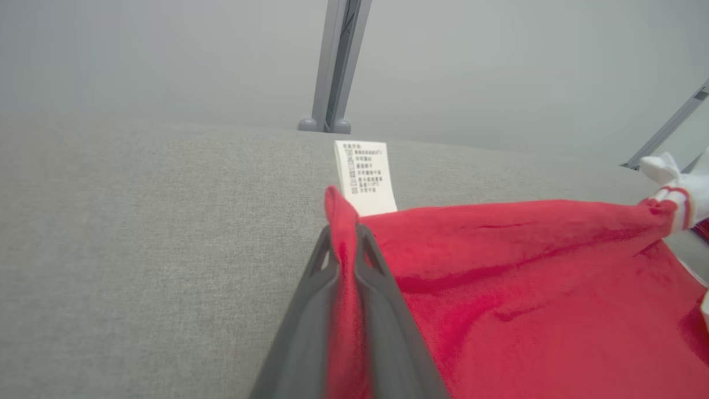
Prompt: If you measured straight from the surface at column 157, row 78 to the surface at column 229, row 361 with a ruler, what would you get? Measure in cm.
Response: Around 51.7 cm

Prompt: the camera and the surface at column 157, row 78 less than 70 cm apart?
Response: Yes

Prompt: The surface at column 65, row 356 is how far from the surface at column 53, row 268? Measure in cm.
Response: Around 5.1 cm

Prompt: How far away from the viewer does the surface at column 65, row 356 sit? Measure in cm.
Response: Around 11.2 cm

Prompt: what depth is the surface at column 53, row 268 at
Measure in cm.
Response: Around 13.7 cm

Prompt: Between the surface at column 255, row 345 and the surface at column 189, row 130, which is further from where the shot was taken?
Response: The surface at column 189, row 130

